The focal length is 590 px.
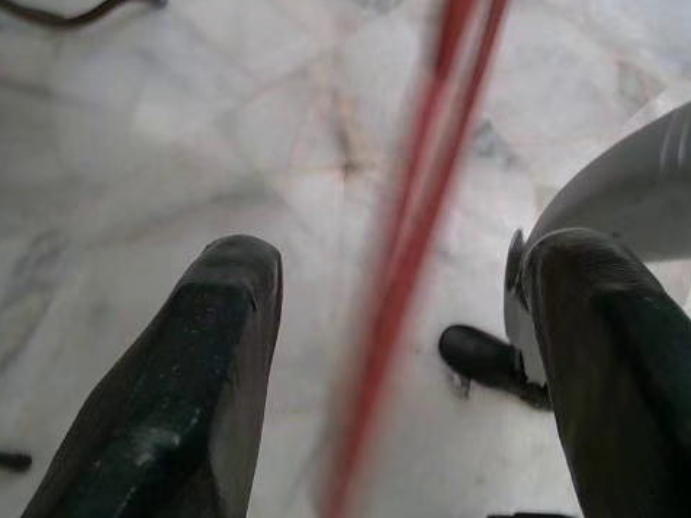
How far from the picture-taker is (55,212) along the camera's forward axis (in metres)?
0.95

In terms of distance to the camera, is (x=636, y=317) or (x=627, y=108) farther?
(x=627, y=108)

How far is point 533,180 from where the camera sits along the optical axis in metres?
0.93

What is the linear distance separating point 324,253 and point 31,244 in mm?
460

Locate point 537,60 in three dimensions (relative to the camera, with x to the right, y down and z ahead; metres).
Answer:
(0.342, -0.352, 1.014)

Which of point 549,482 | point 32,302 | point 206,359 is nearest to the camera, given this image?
point 206,359

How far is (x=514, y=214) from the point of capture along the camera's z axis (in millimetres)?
912

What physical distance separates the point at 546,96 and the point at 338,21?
0.40 meters

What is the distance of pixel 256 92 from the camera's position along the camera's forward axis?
101.2 cm

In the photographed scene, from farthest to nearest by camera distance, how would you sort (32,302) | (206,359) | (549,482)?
(32,302), (549,482), (206,359)

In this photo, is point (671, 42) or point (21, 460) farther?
point (671, 42)

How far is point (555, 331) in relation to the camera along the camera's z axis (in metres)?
0.09

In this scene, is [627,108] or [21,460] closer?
[21,460]

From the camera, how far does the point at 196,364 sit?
62 millimetres

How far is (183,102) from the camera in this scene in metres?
1.01

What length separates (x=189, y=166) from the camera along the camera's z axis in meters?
0.96

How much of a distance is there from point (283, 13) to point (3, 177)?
0.56 meters

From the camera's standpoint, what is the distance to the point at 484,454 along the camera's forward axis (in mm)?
785

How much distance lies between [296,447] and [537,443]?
12.59 inches

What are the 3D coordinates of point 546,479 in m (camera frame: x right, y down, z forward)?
(0.262, 0.286, 0.771)

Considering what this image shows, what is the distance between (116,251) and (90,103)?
0.29 meters

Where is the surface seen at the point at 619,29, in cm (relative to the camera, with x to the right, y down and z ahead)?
(49.8, -41.7, 103.1)

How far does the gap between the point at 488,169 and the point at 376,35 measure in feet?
1.08
